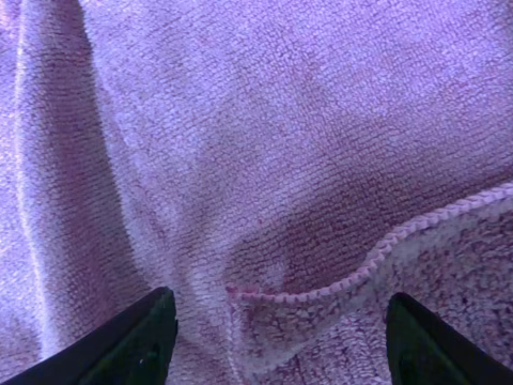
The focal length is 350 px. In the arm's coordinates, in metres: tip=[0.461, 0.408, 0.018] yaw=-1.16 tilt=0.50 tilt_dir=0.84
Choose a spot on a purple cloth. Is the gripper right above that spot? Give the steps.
Purple cloth: pixel (196, 144)
Going straight down, the gripper lands at: (280, 316)
Error right in the picture ≈ -0.036 m
Error up in the picture ≈ 0.052 m
Picture right, in the arm's axes = (cos(yaw), sin(yaw)) = (cos(-1.16), sin(-1.16)) = (0.399, -0.917)
Picture up, in the arm's axes = (-sin(yaw), cos(yaw)) = (0.917, 0.399)
Move = error right × picture right + error up × picture up = -0.036 × (0.399, -0.917) + 0.052 × (0.917, 0.399) = (0.033, 0.054) m
Goal = tip + move = (0.461, 0.408) + (0.033, 0.054) = (0.494, 0.462) m
Length of the move = √(0.033² + 0.054²) = 0.063 m
Lined up (within 0.02 m)? 0.063 ≥ 0.02, so no
